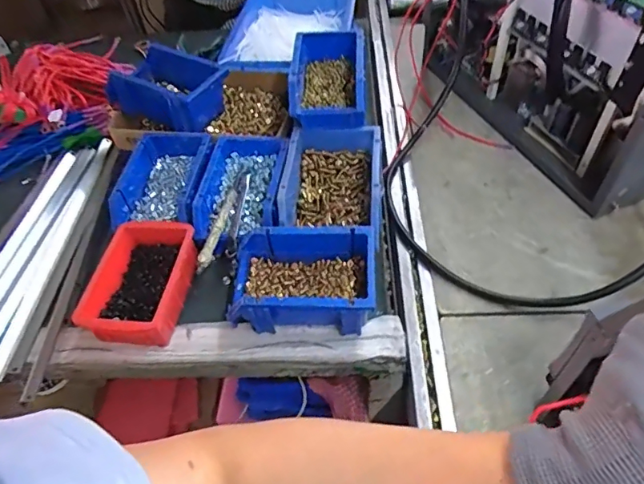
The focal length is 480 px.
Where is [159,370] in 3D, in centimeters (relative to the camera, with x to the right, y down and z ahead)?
(-18.2, 14.5, 54.3)

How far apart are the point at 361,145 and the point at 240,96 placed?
9.31 inches

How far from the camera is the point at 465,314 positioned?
580mm

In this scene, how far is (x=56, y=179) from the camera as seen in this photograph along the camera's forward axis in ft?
2.352

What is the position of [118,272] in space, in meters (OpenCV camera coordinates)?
(-0.248, 0.037, 0.587)

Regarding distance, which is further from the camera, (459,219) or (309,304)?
(459,219)

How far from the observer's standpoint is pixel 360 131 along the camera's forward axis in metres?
0.659

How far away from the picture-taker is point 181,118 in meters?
0.700

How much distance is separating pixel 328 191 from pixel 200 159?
0.177 meters

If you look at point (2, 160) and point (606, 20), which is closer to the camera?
point (606, 20)

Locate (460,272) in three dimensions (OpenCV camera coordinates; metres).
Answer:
(0.175, 0.039, 0.607)

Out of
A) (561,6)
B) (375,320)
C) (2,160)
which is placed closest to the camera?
(375,320)

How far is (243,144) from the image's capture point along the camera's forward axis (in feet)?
2.240

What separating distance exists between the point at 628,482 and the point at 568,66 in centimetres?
59.5

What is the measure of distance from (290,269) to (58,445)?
1.157 feet

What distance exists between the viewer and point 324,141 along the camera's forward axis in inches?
26.24

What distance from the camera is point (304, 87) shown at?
0.712 m

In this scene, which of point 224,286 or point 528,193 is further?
point 528,193

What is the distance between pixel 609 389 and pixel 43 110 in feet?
2.739

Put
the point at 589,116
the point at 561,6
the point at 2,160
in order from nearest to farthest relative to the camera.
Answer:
the point at 561,6, the point at 589,116, the point at 2,160

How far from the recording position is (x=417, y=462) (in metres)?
0.255

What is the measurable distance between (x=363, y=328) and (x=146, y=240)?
28.6 centimetres

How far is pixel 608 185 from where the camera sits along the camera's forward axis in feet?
2.023
